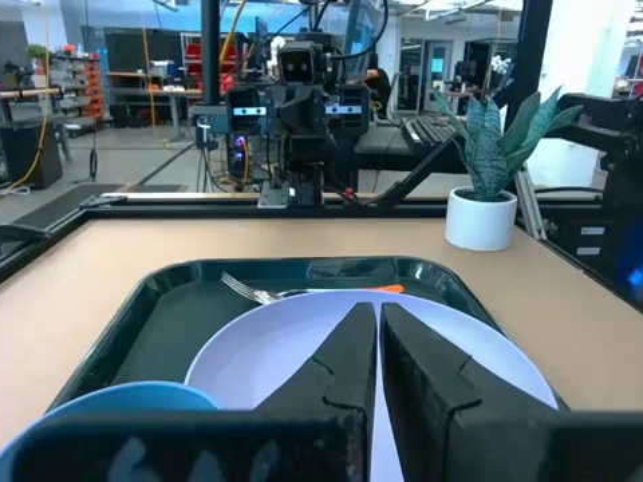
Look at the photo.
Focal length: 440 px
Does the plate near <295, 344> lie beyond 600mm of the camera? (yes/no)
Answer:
No
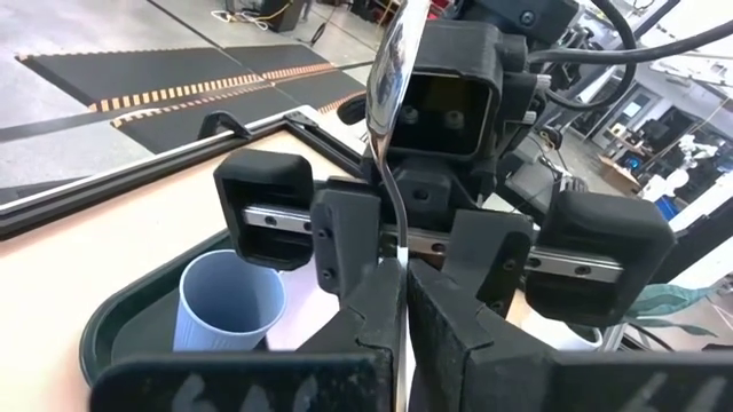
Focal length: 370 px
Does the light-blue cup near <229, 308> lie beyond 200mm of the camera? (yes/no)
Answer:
Yes
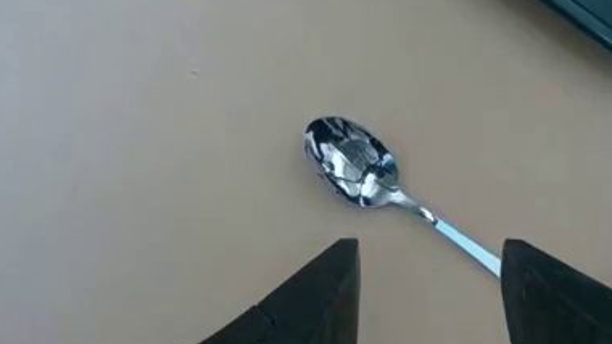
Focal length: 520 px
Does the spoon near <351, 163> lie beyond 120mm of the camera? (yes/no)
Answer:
Yes
